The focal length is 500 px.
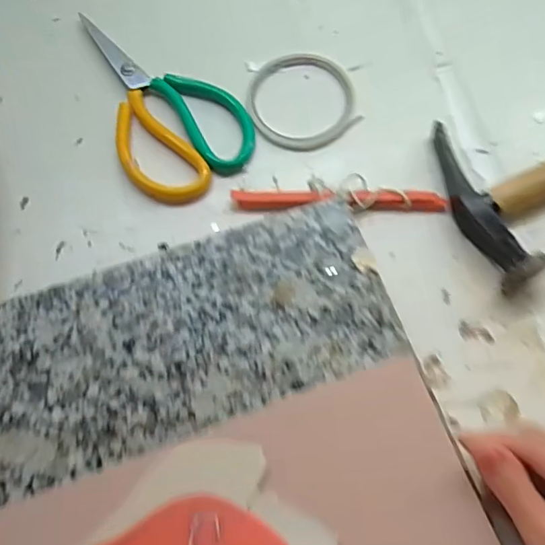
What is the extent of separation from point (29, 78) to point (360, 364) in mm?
348

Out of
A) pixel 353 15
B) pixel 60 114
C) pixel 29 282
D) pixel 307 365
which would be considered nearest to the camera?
pixel 307 365

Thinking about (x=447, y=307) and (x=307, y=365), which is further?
(x=447, y=307)

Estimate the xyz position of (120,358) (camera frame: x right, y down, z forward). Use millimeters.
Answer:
(-96, 54, 317)

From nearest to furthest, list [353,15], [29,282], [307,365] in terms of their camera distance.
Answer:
[307,365] → [29,282] → [353,15]

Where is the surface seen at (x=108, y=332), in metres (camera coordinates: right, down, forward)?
(-0.105, 0.038, 0.322)

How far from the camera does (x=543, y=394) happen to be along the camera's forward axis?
1.122 feet

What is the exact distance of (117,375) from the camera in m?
0.313

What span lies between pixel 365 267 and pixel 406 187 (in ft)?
0.298

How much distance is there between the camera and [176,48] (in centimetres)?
42.2

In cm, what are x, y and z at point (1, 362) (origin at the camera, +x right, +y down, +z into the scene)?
(-17.0, 5.6, 31.4)

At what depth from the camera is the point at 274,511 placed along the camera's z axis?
28.6 centimetres

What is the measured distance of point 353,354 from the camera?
0.322 meters

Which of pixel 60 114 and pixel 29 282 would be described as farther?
pixel 60 114

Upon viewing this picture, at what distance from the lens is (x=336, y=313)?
0.330m

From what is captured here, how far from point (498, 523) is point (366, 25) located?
395 millimetres

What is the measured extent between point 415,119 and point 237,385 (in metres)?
0.260

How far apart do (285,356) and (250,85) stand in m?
0.230

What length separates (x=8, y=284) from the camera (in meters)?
0.349

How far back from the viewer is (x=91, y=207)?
381mm

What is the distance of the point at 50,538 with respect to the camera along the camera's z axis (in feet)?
0.926

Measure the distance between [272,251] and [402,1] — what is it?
0.915ft

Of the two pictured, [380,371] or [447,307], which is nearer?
[380,371]
